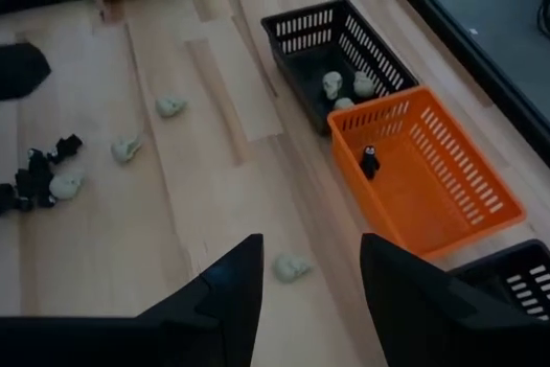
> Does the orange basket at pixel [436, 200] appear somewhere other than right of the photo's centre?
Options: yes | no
no
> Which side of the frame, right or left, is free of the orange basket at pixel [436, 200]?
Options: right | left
left
